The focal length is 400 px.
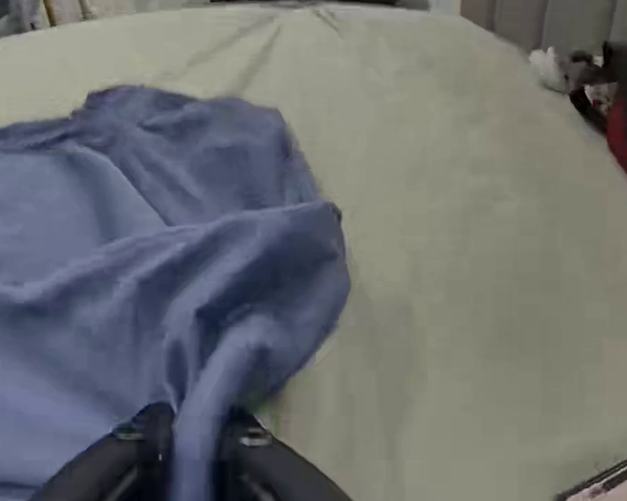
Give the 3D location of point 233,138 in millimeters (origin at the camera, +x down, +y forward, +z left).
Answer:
(-85, 289, 58)

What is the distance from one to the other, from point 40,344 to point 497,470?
0.22 meters

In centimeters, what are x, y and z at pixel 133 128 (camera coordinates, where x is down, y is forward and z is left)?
(-10.1, 29.1, 14.3)

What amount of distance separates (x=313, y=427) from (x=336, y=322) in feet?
0.19

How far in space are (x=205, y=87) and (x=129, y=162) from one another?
0.19 meters

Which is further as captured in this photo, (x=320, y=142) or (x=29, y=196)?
(x=320, y=142)

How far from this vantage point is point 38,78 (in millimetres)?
446

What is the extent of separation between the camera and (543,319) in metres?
0.23

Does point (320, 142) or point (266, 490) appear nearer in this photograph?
point (266, 490)

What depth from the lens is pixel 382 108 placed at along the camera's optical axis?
1.328ft

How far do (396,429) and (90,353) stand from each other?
14.4 centimetres

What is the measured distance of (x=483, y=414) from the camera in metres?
0.19

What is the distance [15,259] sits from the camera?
0.611ft

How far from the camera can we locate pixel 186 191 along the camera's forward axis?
243 millimetres

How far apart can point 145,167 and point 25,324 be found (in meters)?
0.15

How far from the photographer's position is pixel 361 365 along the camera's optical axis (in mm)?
198

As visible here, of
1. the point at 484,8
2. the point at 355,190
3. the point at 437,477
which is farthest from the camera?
the point at 484,8

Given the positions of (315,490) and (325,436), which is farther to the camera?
(325,436)

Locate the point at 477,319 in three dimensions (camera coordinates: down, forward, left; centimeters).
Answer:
(4.0, 22.7, -9.9)

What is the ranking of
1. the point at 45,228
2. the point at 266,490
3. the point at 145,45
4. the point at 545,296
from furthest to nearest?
the point at 145,45, the point at 545,296, the point at 45,228, the point at 266,490

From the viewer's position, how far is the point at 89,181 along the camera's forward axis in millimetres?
242

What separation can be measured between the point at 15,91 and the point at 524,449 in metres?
0.65

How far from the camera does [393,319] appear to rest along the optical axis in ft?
0.72
